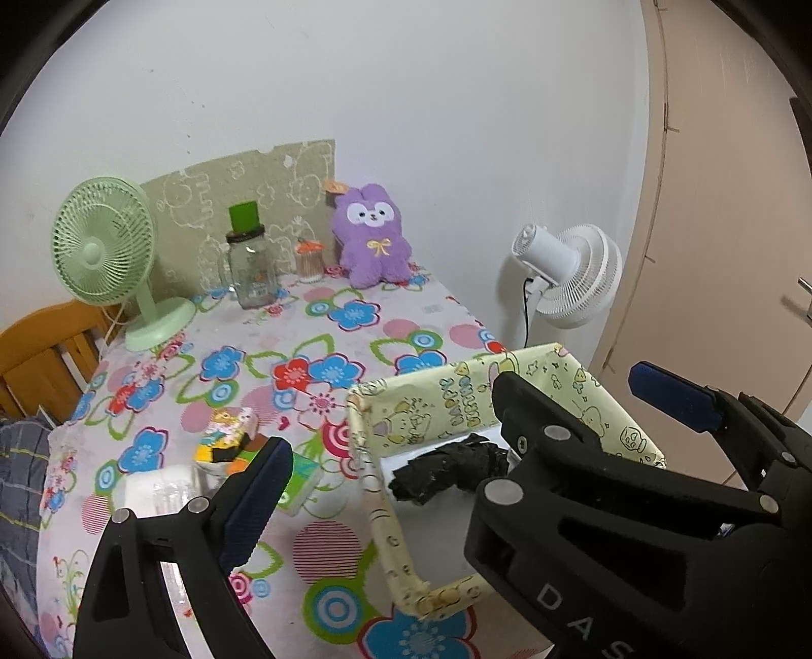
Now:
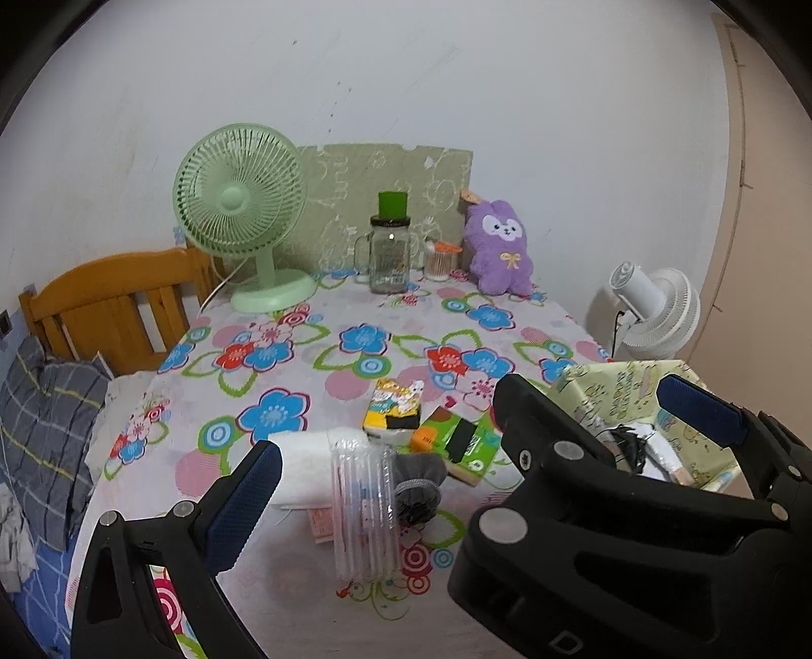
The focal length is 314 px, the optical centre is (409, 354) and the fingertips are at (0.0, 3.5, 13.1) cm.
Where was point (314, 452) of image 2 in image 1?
[148, 492]
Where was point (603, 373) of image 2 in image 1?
[413, 386]
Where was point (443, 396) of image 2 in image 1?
[278, 418]
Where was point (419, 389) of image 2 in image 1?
[246, 416]
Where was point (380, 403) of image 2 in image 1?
[210, 435]
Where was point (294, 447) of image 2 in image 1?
[136, 488]
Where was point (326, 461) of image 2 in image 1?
[152, 500]
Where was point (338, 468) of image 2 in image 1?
[157, 506]
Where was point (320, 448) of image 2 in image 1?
[150, 488]
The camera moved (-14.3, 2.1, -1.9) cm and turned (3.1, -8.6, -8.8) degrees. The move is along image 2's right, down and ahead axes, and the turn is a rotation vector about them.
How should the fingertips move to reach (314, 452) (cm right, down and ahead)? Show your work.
In image 1: (148, 492)
Lens distortion: too large to triangulate
Estimated depth ≈ 22.6 cm
Right of the camera ≈ -7.3 cm
Down from the camera ≈ 7.6 cm
From the fingertips = (right, down, depth) - fingertips = (-7.3, 7.6, 22.6) - (0.0, 3.5, 13.1) = (-7.3, 4.1, 9.5) cm
Between the fingers? no
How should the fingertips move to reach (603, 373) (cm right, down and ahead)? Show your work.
In image 1: (413, 386)
Lens distortion: too large to triangulate
Estimated depth ≈ 24.3 cm
Right of the camera ≈ 17.5 cm
Down from the camera ≈ 1.7 cm
From the fingertips = (right, down, depth) - fingertips = (17.5, 1.7, 24.3) - (0.0, 3.5, 13.1) = (17.5, -1.8, 11.2) cm
Between the fingers? no
